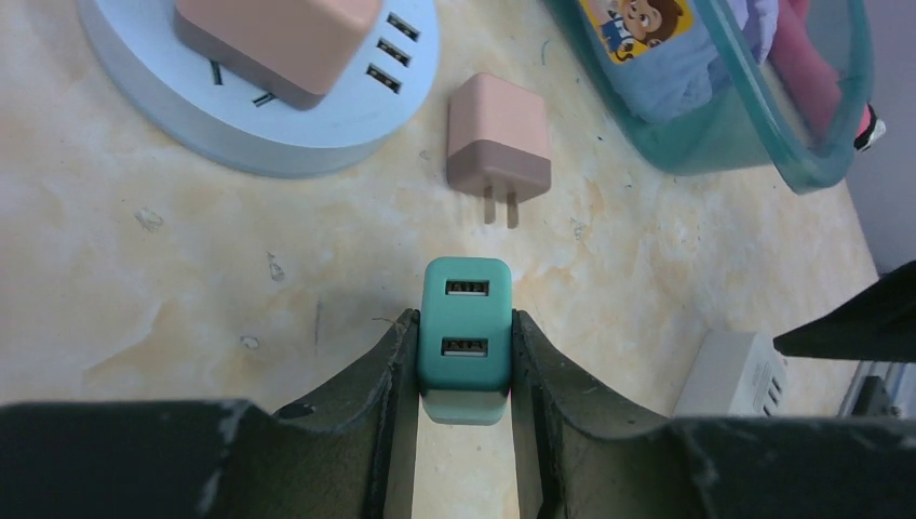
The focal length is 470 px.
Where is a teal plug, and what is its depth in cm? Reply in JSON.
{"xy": [467, 340], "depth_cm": 12.7}
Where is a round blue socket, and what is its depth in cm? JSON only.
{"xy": [260, 97], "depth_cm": 13.5}
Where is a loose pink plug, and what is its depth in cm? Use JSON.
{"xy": [498, 145], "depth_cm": 18.8}
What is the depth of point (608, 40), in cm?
24.2
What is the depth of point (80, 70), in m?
0.13
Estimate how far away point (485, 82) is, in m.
0.19
